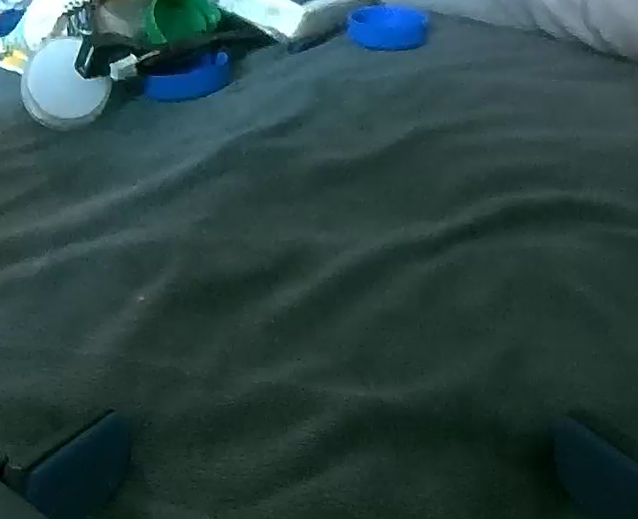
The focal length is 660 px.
Input: Give the depth of the point at (121, 515) relative to the camera. Report lengths in centimeters.
Output: The camera is 12.4 centimetres from the point at (121, 515).
Input: Find which of the point at (215, 418) and the point at (213, 277) lies farther from the camera.
Output: The point at (213, 277), it's more distant.
Input: From the viewpoint of this shot, is the point at (161, 324) under 30 centimetres away?
Output: Yep
Input: Can you tell me which is farther away, the point at (92, 180) or the point at (540, 358)?
Output: The point at (92, 180) is the more distant one.
Input: How far from the camera would you say the point at (31, 201) is (centimeters)?
Output: I'd say 21.1 centimetres.
